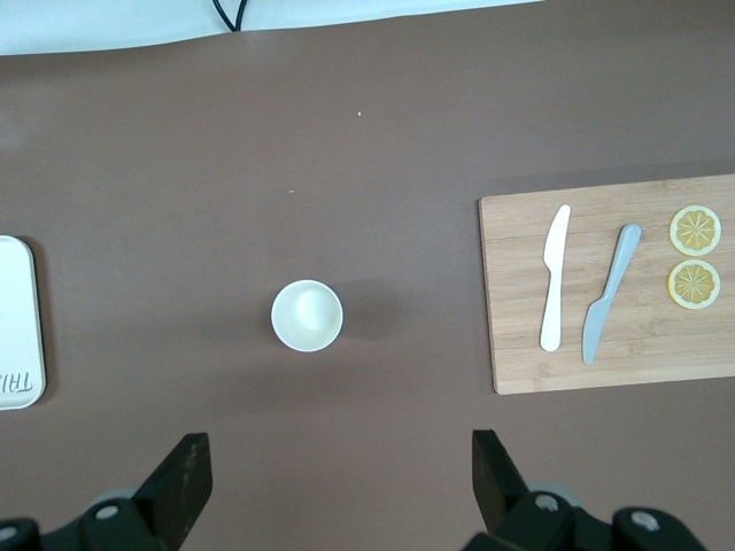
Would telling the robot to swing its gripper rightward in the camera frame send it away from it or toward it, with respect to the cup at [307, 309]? Away from it
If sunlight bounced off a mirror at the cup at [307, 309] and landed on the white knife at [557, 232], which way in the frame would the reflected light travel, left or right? Right
